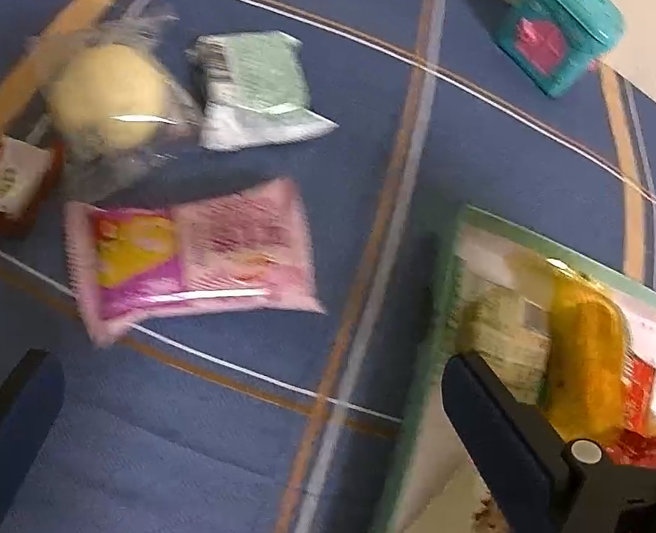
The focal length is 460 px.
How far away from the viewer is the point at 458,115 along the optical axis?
0.28 metres

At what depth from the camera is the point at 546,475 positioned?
0.07 m

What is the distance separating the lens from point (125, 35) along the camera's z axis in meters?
0.19

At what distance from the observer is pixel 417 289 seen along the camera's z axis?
0.24 metres

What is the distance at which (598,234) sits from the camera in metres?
0.29

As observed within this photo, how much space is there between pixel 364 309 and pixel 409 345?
0.098 feet

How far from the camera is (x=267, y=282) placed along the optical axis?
18.5cm

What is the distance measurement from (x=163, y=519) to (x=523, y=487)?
154 millimetres

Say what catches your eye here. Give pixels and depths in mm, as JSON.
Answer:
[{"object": "pink packet", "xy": [196, 257], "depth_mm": 173}]

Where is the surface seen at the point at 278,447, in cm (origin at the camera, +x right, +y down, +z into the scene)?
(-2.0, 8.1, 19.3)

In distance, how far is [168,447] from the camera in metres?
0.18

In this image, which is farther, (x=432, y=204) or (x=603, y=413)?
(x=432, y=204)

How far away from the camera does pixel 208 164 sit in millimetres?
224

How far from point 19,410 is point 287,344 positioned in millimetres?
140

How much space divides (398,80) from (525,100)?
0.371 feet

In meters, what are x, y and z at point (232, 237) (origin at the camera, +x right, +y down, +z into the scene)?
(-0.038, -0.012, 0.181)

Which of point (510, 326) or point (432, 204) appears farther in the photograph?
point (432, 204)
